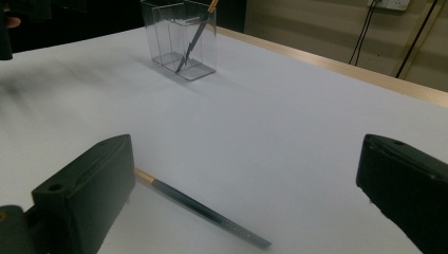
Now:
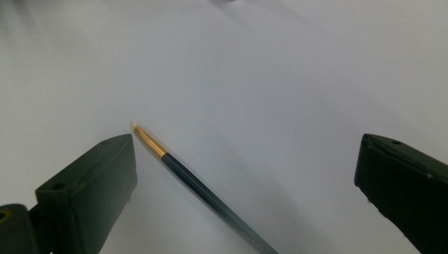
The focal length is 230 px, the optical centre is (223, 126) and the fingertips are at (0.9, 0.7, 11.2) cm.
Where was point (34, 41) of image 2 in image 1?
[31, 122]
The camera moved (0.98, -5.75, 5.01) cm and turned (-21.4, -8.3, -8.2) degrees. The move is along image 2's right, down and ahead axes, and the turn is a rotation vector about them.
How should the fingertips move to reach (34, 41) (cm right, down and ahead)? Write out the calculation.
Same point in image 1: (31, 122)
Lens distortion: small
With the camera's turn undone = (31, 122) rotated by (21.4, 8.3, 8.2) degrees = (75, 11)
Parallax in x = 75 - 34 = 41 px
Pixels from centre = 75 - 223 = -148 px
Depth = (focal length × move right - pixels from centre × move ahead) / parallax = (230 × 0.98 - (-148) × 5.01) / 41 = (225.4 - (-741.48)) / 41 = 966.88 / 41 = 23.6 cm
Right of the camera ≈ -19.6 cm
Down from the camera ≈ -8.8 cm
From the fingertips = (right, down, depth) - fingertips = (-19.6, -8.8, 23.6) - (0.9, 0.7, 11.2) = (-20.5, -9.5, 12.4) cm
Is that point where the fingertips would close? no
